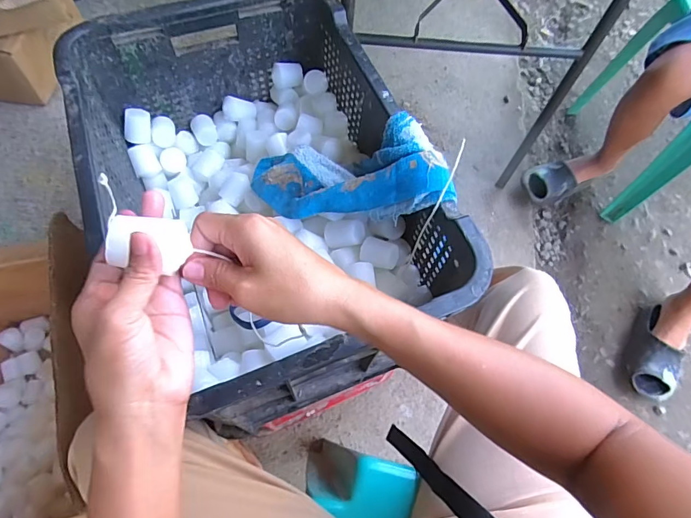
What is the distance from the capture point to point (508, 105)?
1.360m

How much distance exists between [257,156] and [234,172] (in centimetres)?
4.5

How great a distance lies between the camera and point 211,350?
56.7 centimetres

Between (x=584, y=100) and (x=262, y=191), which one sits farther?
(x=584, y=100)

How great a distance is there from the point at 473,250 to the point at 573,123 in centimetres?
117.7

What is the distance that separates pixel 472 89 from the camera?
4.559 feet

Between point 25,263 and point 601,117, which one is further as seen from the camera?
point 601,117

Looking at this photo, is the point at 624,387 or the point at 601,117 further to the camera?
the point at 601,117

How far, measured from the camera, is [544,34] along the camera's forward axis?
1576 mm

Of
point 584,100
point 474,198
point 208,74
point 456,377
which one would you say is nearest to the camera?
point 456,377

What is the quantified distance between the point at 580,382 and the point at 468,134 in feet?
3.703

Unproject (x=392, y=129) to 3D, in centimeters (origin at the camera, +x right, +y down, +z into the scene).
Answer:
(5.5, -15.4, 51.1)

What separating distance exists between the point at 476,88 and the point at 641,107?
567 mm

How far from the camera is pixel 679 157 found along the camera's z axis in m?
0.998

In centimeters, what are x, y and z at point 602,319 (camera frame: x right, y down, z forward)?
(63.0, 14.8, 105.8)

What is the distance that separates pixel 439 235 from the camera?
496 mm

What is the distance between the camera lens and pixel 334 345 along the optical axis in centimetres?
38.8

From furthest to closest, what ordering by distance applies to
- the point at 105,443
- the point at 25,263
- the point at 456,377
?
the point at 25,263 > the point at 456,377 > the point at 105,443

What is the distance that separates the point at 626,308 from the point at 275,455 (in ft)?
2.979

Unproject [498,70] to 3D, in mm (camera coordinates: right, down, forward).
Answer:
(512, -633, 1448)

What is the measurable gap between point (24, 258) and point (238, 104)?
0.509 m

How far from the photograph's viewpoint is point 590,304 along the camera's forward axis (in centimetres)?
107.7

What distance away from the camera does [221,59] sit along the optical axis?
662 millimetres
